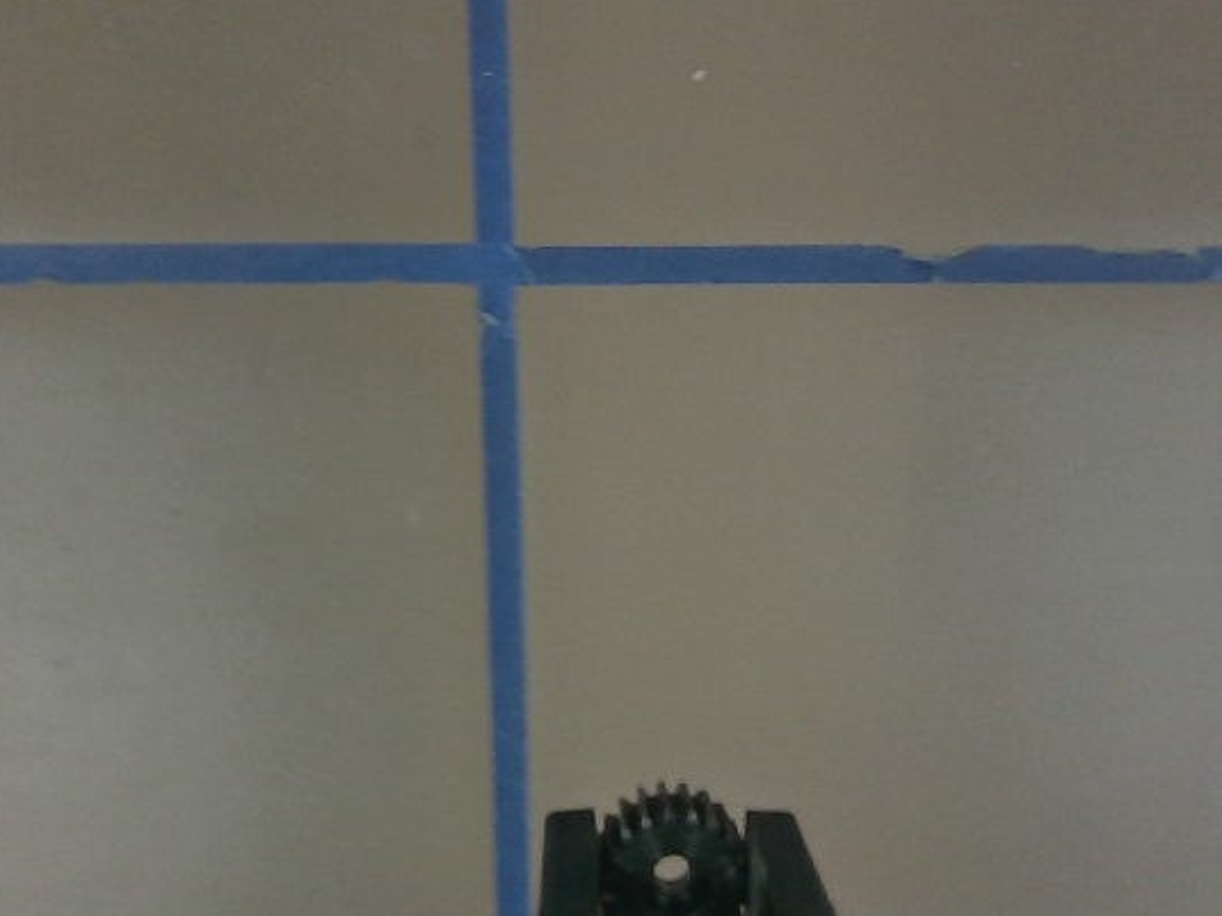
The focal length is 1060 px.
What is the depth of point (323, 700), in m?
0.291
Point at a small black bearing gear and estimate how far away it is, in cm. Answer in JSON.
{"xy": [670, 844], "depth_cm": 14.4}
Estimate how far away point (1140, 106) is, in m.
0.279
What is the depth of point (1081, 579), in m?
0.297
